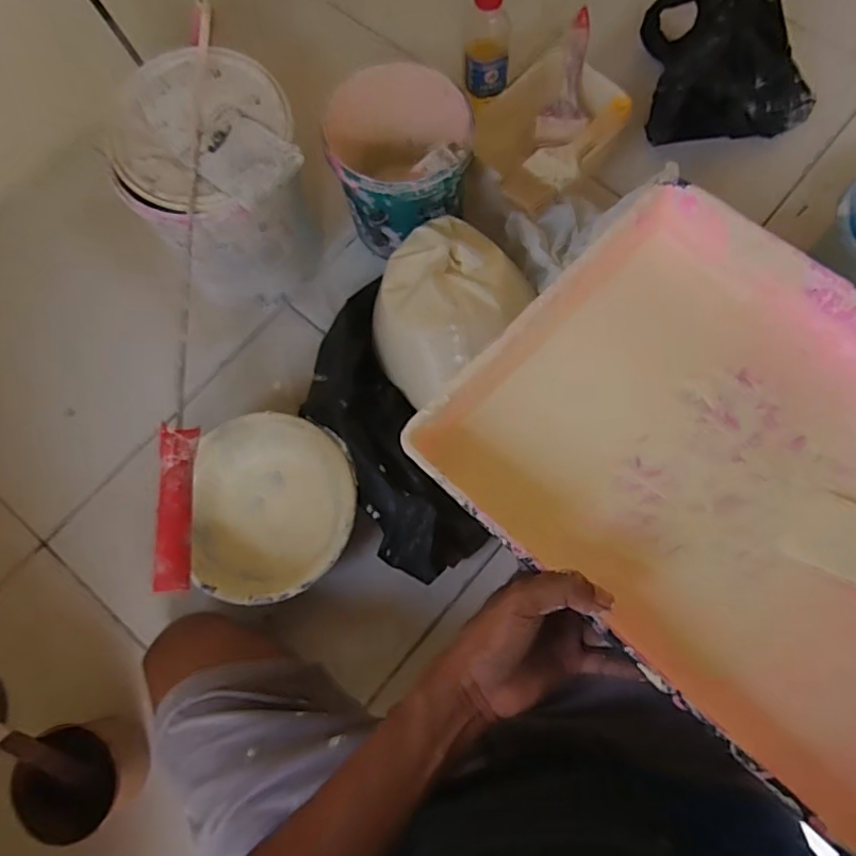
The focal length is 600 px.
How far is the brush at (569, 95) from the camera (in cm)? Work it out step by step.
Opposite edges: (587, 7), (537, 144)
True span parallel to the image plane ~ 18.9 cm
Apparent span = sqrt((587 - 537)**2 + (144 - 7)**2) = 146 px
Distance = focal length * true span / apparent span = 600 * 18.9 / 146 = 77.7 cm
